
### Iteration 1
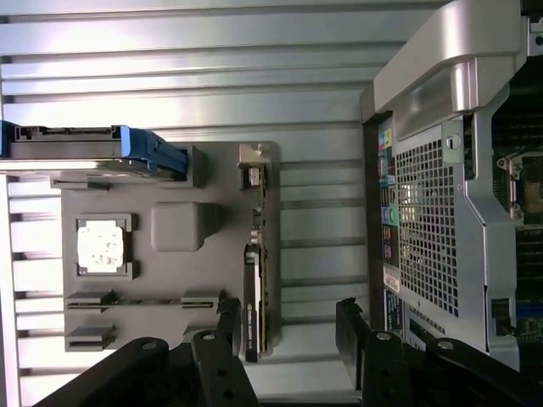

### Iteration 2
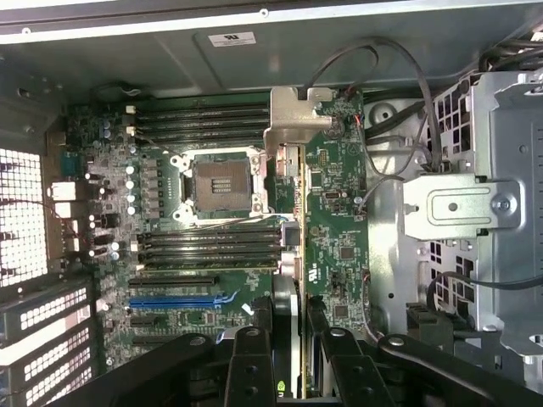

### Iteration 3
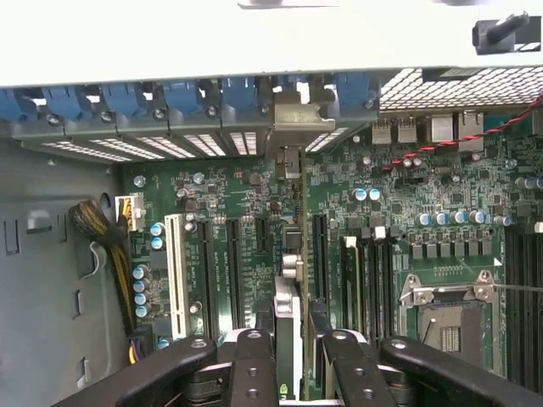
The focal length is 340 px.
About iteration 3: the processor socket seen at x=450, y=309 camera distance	10 inches.

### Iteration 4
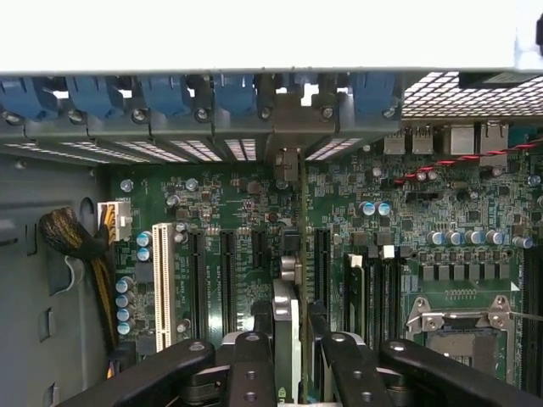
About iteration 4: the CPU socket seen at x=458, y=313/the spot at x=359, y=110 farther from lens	The CPU socket seen at x=458, y=313.
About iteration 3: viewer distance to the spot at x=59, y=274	7 inches.
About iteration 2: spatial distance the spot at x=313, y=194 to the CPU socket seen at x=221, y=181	4 inches.
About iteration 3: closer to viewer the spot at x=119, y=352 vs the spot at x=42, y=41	The spot at x=42, y=41.
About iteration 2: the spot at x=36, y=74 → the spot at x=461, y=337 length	16 inches.
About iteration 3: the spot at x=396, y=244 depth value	10 inches.
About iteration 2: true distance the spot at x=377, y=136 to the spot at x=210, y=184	7 inches.
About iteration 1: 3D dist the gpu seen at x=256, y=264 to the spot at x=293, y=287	4 inches.
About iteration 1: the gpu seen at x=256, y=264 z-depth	10 inches.
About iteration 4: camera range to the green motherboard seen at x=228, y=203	9 inches.
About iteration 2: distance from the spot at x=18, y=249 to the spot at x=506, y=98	15 inches.
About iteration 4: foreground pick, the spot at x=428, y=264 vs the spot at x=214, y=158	The spot at x=214, y=158.
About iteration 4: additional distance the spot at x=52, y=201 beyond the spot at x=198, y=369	3 inches.
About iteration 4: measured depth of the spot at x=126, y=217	8 inches.
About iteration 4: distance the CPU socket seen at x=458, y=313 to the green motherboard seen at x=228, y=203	7 inches.
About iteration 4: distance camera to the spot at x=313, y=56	3 inches.
